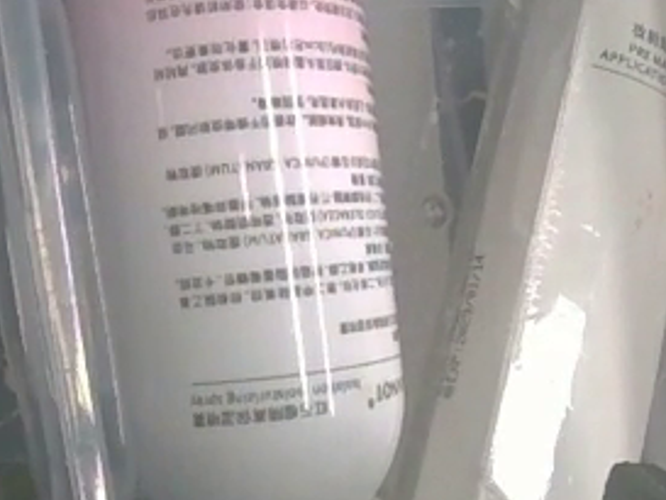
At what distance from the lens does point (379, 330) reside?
0.521ft

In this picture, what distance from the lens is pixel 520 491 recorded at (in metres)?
0.177

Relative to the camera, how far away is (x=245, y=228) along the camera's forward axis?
15.1 centimetres

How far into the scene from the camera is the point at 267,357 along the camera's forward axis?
5.99 inches

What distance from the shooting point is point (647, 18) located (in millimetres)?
199

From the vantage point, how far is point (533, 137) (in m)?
0.199

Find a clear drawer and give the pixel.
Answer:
(30, 367)

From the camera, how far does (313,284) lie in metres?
0.154

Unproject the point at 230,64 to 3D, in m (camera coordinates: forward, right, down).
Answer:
(0.150, -0.014, -0.026)

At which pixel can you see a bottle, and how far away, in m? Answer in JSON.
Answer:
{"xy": [235, 169], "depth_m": 0.151}

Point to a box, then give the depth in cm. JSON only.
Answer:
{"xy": [567, 293], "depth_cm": 19.0}

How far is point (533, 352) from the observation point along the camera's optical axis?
18.5 centimetres
